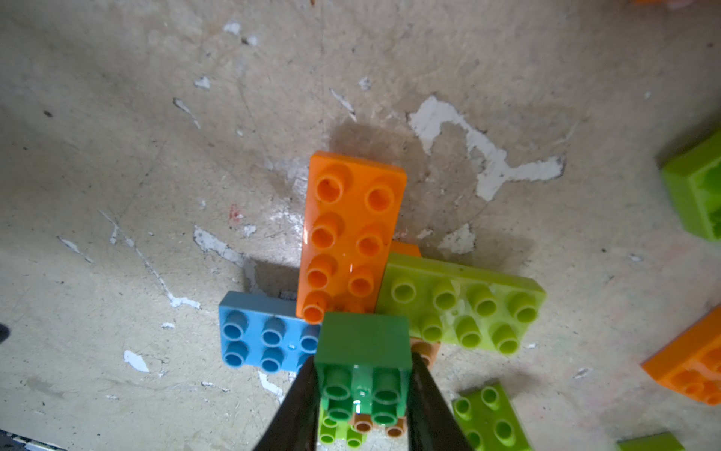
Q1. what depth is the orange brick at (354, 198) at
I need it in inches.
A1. The camera is 3.3 in from the orange brick at (354, 198).

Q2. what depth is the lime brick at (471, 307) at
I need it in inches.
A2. The camera is 3.9 in from the lime brick at (471, 307).

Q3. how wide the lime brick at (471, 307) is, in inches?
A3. About 1.2 in across.

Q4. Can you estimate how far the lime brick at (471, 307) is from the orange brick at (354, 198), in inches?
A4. Around 2.4 in, point to point.

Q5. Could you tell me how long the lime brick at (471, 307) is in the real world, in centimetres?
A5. Around 6.1 cm long.

